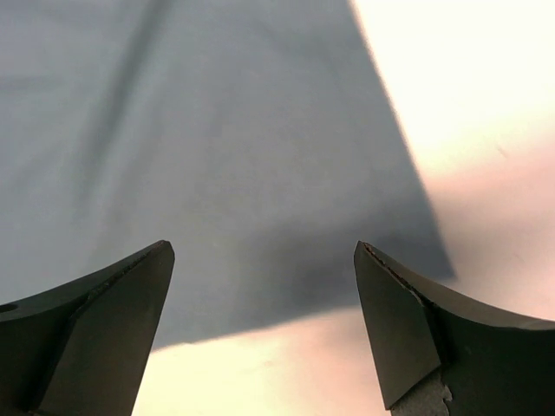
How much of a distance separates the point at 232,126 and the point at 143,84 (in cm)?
7.1

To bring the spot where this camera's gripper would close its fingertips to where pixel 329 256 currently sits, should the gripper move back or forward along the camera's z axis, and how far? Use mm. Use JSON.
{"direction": "forward", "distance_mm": 65}

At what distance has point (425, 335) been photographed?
8.1 centimetres

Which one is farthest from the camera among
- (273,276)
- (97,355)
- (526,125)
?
(273,276)

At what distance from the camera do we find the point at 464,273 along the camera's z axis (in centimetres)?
19.5

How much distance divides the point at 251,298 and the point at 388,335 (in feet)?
0.457

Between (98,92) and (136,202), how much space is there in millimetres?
82

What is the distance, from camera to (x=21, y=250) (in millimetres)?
285

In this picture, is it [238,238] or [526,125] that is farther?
[238,238]

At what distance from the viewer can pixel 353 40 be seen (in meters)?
0.190

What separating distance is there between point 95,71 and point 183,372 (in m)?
0.231

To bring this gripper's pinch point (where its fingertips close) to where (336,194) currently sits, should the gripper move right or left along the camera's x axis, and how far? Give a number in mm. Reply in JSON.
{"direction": "right", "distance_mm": 42}

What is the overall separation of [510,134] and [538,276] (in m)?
0.079

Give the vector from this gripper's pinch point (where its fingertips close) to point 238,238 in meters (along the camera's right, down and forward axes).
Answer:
(-0.020, 0.001, 0.080)

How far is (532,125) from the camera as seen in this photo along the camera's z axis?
0.174 meters

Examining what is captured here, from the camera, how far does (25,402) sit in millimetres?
67

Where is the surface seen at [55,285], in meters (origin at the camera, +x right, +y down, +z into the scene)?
(-0.186, 0.061, 0.281)

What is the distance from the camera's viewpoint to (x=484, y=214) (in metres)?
0.187

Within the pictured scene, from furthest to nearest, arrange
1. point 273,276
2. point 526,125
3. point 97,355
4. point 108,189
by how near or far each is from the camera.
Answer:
point 108,189
point 273,276
point 526,125
point 97,355

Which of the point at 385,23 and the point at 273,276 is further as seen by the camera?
the point at 273,276

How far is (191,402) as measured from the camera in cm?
26.5

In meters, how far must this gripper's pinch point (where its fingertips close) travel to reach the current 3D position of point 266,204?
0.074

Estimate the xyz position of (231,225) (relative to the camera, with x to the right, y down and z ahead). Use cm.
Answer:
(-3.1, 0.8, 22.9)

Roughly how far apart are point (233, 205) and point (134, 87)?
10.7 cm

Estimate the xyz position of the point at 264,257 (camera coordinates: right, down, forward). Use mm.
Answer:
(-9, 30, 227)

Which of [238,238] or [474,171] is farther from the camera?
[238,238]

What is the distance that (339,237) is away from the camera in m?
0.211
